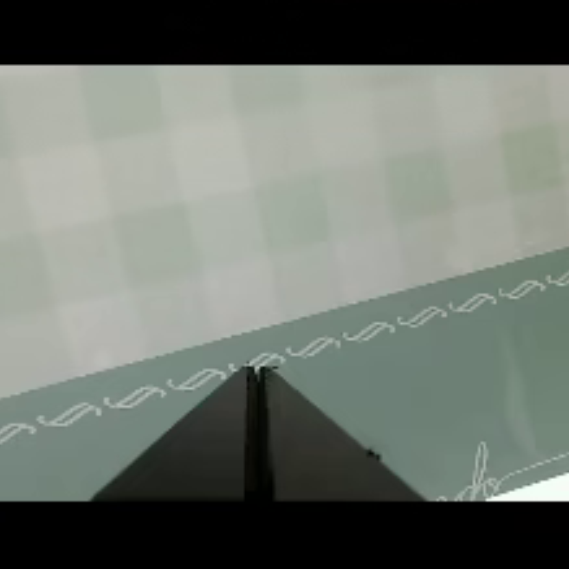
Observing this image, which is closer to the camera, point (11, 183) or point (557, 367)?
point (11, 183)

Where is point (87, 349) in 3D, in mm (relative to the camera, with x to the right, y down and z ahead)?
(-106, 35, 331)

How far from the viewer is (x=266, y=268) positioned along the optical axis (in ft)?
1.168

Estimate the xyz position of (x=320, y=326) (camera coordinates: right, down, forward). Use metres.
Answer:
(0.021, 0.024, 0.367)

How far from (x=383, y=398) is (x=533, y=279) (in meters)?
0.126

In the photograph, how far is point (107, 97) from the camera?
319 millimetres

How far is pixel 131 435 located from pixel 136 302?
2.89 inches

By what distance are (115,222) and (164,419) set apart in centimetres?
11.2

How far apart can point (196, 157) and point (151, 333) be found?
99 mm

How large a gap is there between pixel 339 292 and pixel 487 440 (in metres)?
0.140

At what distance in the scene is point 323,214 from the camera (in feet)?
1.191

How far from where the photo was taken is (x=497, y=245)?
396 mm

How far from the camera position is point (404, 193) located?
37.6cm

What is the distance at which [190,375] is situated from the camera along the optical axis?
34.8cm

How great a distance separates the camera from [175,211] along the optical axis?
0.338 meters

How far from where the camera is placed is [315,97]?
353mm

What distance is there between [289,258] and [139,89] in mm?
122

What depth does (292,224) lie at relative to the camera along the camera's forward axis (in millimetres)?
358

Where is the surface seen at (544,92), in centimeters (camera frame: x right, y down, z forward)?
(16.2, -12.0, 39.5)
